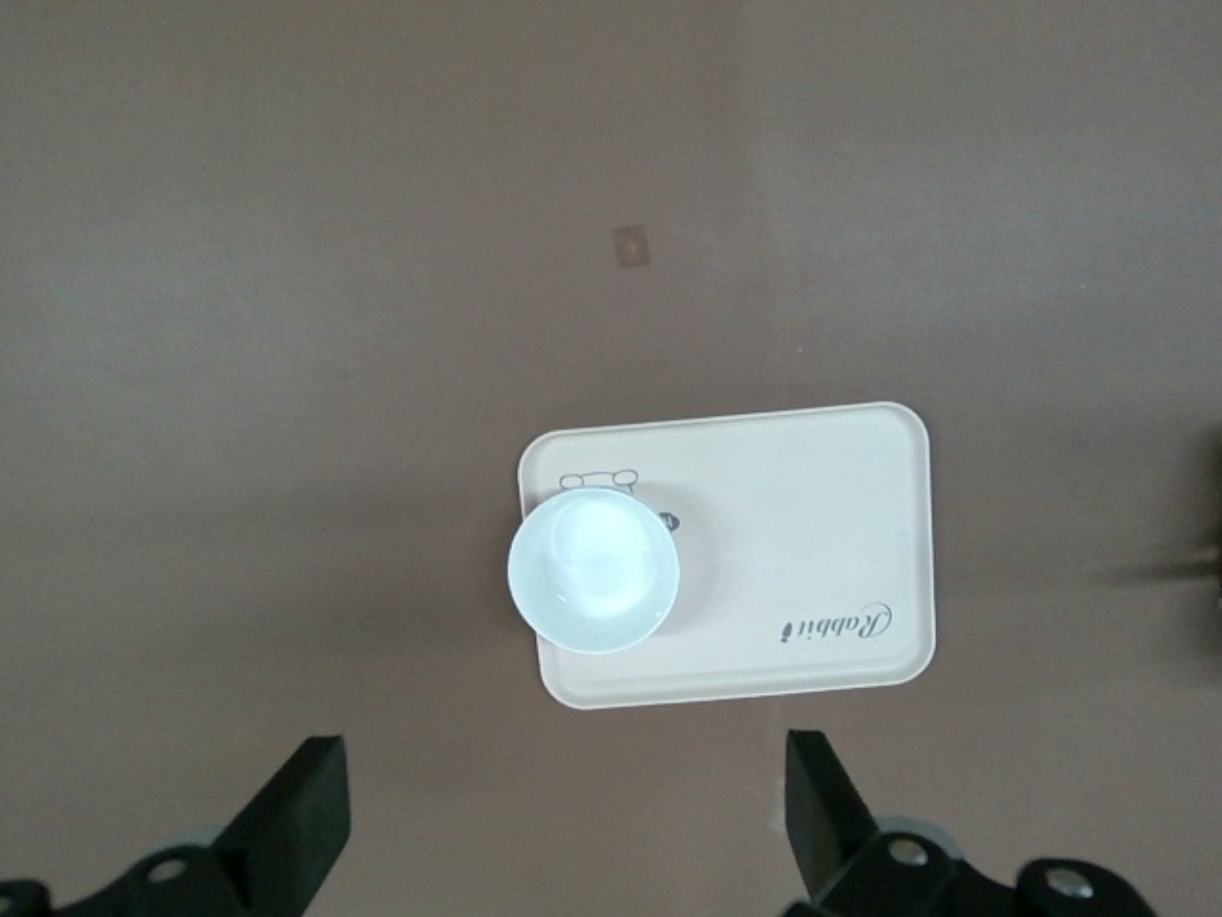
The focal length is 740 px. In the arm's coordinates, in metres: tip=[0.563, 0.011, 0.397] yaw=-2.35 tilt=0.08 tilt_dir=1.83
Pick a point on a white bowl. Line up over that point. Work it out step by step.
White bowl: at (592, 570)
Where the gripper would land: (624, 467)
Offset right in the picture ≈ -0.025 m
Offset up in the picture ≈ -0.075 m
Picture right, in the arm's axes = (cos(yaw), sin(yaw)) = (cos(-2.35), sin(-2.35)) = (-0.703, -0.711)
Picture up, in the arm's axes = (-sin(yaw), cos(yaw)) = (0.711, -0.703)
Move = offset right × picture right + offset up × picture up = -0.025 × (-0.703, -0.711) + (-0.075) × (0.711, -0.703) = (-0.036, 0.070) m
Goal = tip + move = (0.563, 0.011) + (-0.036, 0.070) = (0.527, 0.081) m
Distance to move = √((-0.036)² + 0.070²) = 0.079 m
Lined up before moving (within 0.02 m)? 0.079 ≥ 0.02, so no
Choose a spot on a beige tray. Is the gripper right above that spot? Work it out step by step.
Beige tray: at (841, 497)
Where the gripper would land: (624, 467)
Offset right in the picture ≈ 0.161 m
Offset up in the picture ≈ -0.025 m
Picture right, in the arm's axes = (cos(yaw), sin(yaw)) = (cos(-2.35), sin(-2.35)) = (-0.703, -0.711)
Picture up, in the arm's axes = (-sin(yaw), cos(yaw)) = (0.711, -0.703)
Move = offset right × picture right + offset up × picture up = 0.161 × (-0.703, -0.711) + (-0.025) × (0.711, -0.703) = (-0.131, -0.097) m
Goal = tip + move = (0.563, 0.011) + (-0.131, -0.097) = (0.432, -0.086) m
Distance to move = √((-0.131)² + (-0.097)²) = 0.163 m
Lined up (within 0.02 m)? 0.163 ≥ 0.02, so no
